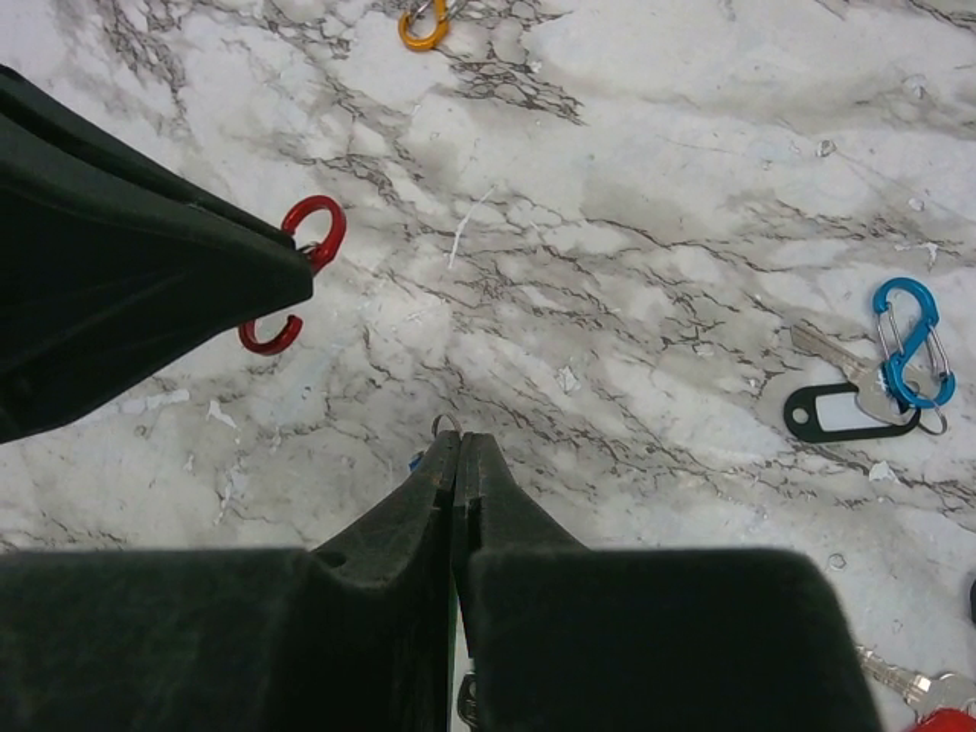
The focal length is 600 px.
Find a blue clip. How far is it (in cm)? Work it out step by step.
Position in the image: (923, 334)
Edges: (894, 280), (927, 408)
Apparent size = sqrt((927 - 894)^2 + (408 - 280)^2) = 132 px
Real size: about 5.0 cm
Distance = focal length * real size / apparent size = 600 * 5.0 / 132 = 22.7 cm
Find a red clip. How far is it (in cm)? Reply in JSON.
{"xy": [324, 252], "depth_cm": 17.2}
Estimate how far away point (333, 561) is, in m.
0.072
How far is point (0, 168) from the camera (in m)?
0.093
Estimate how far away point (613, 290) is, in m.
0.253
